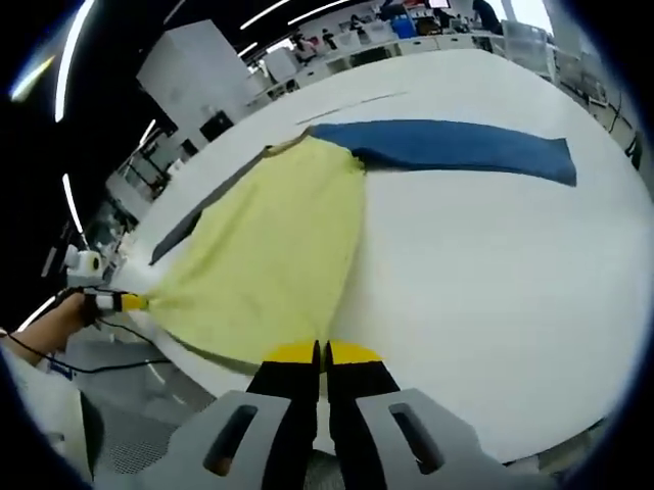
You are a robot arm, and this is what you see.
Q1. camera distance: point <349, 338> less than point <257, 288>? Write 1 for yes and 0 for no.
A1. 1

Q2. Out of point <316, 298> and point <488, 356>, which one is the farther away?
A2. point <316, 298>

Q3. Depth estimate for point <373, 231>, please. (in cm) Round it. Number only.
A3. 20

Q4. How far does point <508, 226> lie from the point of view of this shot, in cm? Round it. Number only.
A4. 13

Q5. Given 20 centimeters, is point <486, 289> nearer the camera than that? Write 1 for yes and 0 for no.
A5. 1

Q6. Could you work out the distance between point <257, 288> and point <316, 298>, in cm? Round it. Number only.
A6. 7

